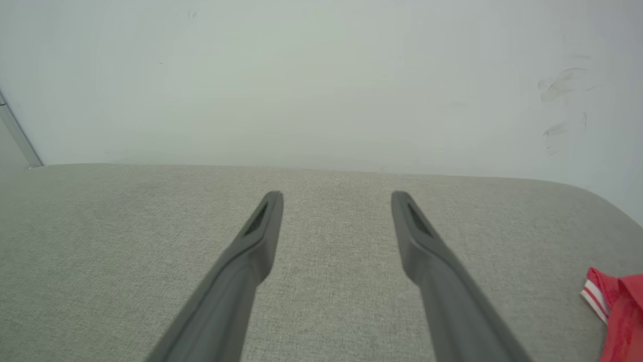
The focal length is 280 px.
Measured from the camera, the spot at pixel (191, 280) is 0.263 metres away.
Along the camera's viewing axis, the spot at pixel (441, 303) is 0.067 metres out.
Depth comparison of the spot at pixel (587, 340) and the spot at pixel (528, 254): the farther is the spot at pixel (528, 254).
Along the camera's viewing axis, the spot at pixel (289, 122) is 0.641 metres out.
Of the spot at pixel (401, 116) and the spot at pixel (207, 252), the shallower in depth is the spot at pixel (207, 252).
